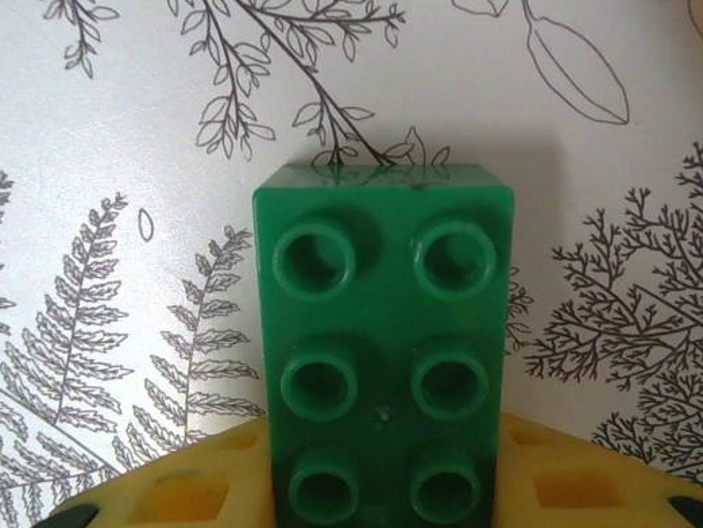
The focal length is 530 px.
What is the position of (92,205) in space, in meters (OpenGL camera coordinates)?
(-0.041, 0.009, -0.084)

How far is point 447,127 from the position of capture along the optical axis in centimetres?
7.8

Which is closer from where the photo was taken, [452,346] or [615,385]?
[452,346]

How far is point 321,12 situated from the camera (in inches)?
2.90

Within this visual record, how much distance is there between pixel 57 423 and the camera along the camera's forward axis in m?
0.097

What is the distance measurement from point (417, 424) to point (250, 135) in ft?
0.159

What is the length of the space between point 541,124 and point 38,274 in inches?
3.30

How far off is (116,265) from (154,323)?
0.011 meters

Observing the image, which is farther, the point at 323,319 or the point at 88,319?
the point at 88,319

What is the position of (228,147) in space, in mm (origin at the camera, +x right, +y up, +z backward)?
(-19, 18, -80)

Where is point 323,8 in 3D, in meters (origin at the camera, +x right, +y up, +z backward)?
(-0.004, 0.036, -0.074)

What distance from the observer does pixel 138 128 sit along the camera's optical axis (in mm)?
80

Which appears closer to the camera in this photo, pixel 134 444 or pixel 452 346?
pixel 452 346

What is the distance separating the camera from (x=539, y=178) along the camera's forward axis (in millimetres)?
80

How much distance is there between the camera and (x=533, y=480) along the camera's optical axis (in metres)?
0.068

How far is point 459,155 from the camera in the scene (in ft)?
0.260

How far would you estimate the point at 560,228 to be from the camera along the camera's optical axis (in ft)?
0.269

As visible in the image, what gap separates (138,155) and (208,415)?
46mm

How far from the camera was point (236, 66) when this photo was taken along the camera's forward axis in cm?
7.7

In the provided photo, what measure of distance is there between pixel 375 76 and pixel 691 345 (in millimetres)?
69

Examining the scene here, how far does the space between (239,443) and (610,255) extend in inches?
2.57
